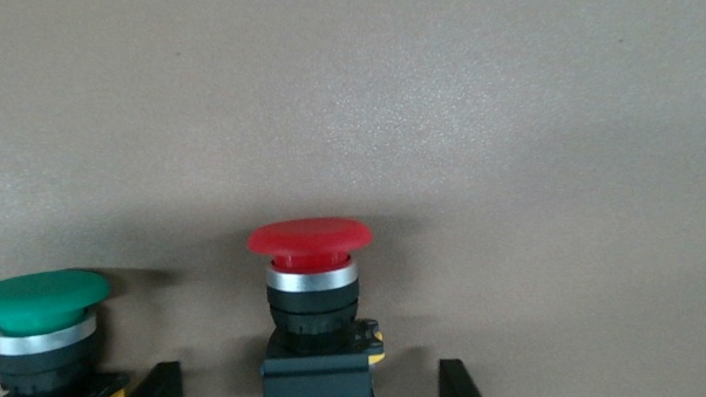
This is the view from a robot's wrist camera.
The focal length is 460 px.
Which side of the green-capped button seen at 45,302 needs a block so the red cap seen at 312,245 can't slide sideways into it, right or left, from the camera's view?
Right.
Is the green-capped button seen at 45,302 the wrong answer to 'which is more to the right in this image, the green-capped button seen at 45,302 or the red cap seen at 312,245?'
Yes.
